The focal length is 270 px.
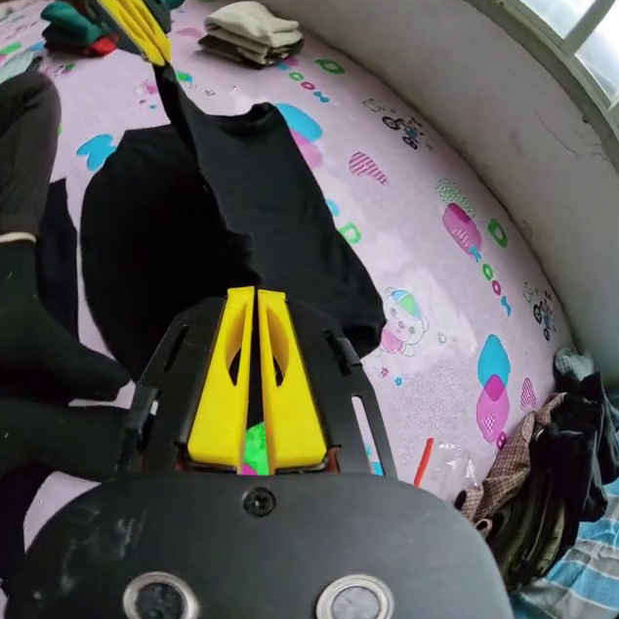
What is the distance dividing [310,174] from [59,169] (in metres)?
0.529

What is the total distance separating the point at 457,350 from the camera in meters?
0.574

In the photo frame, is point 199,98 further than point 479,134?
No

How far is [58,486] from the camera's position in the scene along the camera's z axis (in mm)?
244

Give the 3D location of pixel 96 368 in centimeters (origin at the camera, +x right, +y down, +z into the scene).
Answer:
(-24.9, 7.6, 25.7)

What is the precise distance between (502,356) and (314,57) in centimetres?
109.4

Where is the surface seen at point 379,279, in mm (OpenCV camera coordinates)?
(139, -57, 535)

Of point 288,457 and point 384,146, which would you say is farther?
point 384,146

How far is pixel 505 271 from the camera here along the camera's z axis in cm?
72.8

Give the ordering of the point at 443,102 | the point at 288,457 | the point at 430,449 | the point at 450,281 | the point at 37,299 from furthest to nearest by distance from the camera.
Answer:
the point at 443,102
the point at 450,281
the point at 430,449
the point at 37,299
the point at 288,457

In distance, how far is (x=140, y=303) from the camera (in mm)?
360

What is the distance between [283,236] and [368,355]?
10.19 inches

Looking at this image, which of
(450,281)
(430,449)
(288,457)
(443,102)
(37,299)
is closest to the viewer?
(288,457)

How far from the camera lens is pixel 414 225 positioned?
615 mm

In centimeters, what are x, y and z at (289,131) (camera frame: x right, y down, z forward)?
(-3.2, -40.2, 54.0)

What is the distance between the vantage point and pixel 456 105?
2.312 feet

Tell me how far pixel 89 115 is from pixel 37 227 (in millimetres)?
337

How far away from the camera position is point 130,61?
455 mm

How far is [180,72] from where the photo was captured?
0.500 metres

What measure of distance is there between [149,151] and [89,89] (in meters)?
0.339

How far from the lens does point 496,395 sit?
0.603 m

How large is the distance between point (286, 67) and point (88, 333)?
0.884 m

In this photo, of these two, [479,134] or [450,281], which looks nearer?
[450,281]
